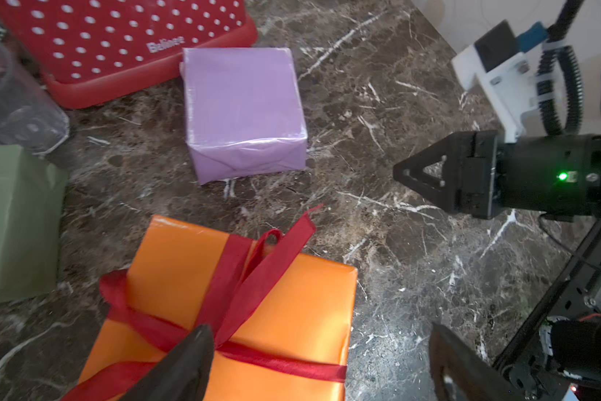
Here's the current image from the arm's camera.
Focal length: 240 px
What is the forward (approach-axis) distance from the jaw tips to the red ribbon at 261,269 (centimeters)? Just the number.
8.3
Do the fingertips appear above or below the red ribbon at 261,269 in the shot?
below
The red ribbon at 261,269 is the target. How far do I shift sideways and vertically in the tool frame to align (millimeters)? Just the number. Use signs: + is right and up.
[-45, -41]
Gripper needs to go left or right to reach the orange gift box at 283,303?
left
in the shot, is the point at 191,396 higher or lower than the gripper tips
lower
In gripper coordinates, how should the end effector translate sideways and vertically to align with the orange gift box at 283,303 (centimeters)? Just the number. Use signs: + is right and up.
[-2.9, -6.7]
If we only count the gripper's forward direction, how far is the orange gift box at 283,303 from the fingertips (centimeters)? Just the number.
7.6
